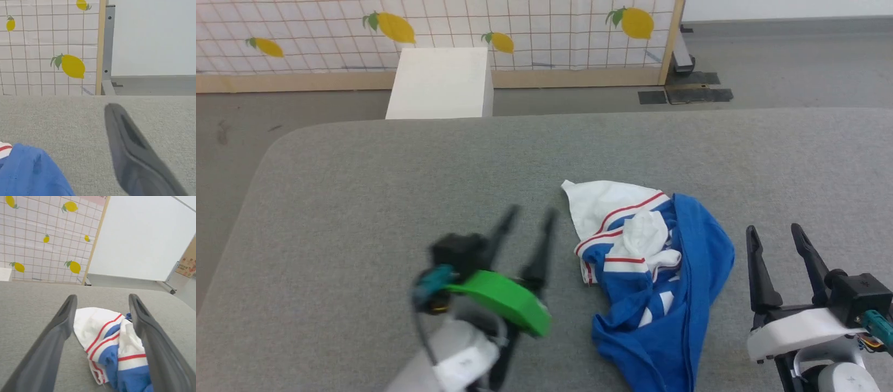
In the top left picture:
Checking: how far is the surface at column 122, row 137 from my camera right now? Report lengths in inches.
3.7

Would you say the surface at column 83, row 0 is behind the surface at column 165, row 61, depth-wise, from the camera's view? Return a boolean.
False

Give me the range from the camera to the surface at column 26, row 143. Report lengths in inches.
12.3

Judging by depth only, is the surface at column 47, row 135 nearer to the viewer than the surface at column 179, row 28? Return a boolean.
True

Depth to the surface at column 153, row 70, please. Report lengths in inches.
42.2

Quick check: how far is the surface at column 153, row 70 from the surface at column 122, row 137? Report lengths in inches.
39.5

